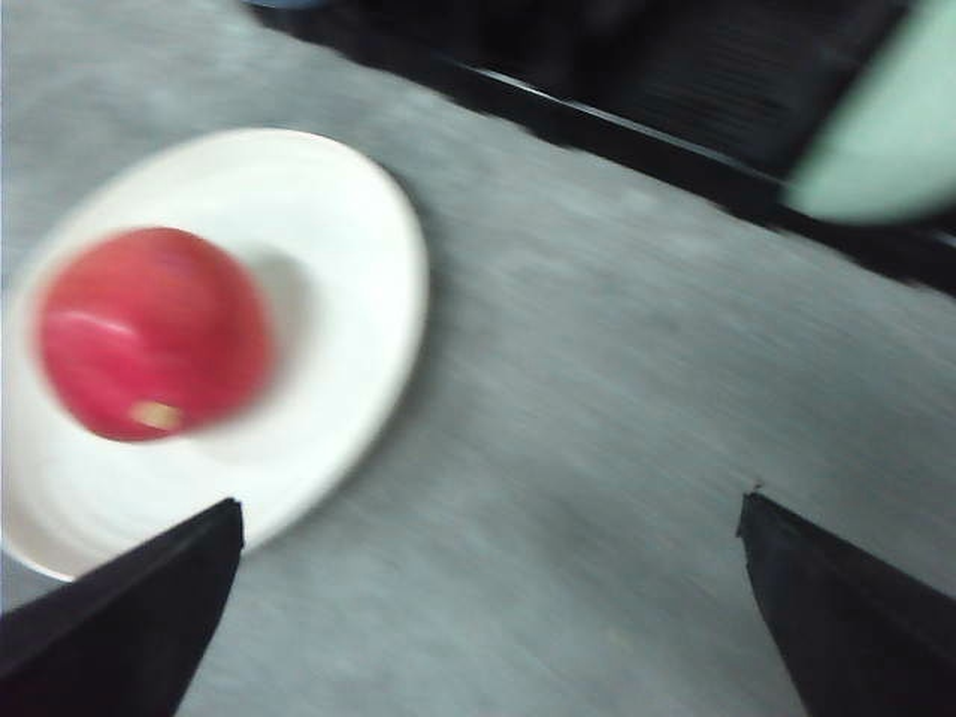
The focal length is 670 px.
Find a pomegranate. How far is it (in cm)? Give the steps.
Position in the image: (151, 333)
Edge pixels: (114, 234), (187, 432)
Size in pixels = √((187 − 114)² + (432 − 234)²) = 211 px
Physical size ≈ 7.5 cm
Distance from the camera = focal length × physical size / size in pixels = 670 × 7.5 / 211 = 23.8 cm
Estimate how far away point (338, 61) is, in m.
0.35
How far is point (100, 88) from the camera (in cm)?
39.4
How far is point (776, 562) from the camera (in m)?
0.10
